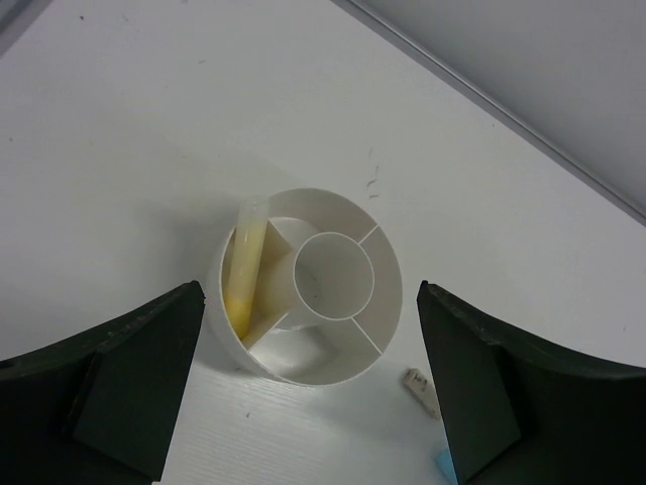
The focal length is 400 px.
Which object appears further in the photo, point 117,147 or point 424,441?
point 424,441

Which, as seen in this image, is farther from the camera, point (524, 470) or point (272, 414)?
point (272, 414)

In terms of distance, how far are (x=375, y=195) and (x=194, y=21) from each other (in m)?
0.27

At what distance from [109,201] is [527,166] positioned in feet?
1.85

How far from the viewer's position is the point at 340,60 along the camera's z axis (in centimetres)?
48.9

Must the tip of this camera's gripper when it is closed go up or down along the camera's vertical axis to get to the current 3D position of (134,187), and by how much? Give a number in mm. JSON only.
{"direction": "up", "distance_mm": 67}

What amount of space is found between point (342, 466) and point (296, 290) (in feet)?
0.64

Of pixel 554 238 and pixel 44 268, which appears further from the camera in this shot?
pixel 554 238

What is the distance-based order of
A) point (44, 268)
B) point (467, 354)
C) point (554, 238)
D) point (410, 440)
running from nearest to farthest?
point (467, 354), point (44, 268), point (410, 440), point (554, 238)

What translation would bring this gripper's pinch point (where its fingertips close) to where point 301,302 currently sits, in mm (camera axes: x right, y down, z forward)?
(-10, 21, 113)

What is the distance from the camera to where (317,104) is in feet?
1.49

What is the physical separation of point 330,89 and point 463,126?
211 millimetres

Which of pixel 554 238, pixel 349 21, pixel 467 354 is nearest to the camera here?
pixel 467 354

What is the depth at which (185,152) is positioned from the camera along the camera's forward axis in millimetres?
369

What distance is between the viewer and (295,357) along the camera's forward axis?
35.7cm

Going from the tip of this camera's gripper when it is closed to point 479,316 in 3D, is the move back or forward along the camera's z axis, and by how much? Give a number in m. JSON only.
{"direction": "back", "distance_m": 0.043}

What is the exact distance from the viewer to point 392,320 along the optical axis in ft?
1.05

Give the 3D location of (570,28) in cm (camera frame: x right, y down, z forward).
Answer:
(33.0, -29.0, 52.9)

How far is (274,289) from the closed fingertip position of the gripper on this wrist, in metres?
0.14

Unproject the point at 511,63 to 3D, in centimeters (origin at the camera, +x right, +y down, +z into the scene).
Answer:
(27.9, -27.2, 59.3)

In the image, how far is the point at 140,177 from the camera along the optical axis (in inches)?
13.60

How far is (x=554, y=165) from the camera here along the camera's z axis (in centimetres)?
63.4

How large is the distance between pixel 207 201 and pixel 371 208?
0.18m

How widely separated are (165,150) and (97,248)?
0.11 m

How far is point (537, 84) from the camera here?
61.0 cm

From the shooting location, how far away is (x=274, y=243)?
0.962 ft

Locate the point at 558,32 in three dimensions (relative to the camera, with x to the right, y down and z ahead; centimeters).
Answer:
(31.9, -28.9, 53.8)
